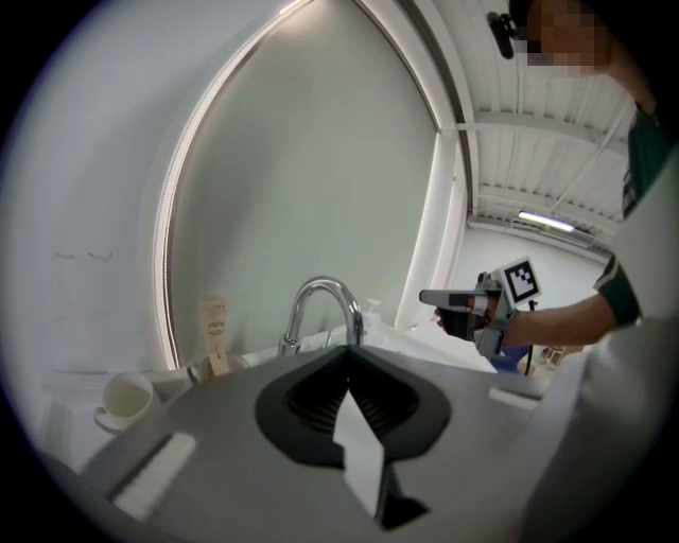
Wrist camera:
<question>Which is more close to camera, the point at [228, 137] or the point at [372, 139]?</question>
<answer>point at [228, 137]</answer>
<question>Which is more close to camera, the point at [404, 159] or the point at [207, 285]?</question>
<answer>point at [207, 285]</answer>
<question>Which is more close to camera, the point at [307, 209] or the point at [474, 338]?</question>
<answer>point at [474, 338]</answer>
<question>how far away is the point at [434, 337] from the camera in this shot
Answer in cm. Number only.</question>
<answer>115.4</answer>
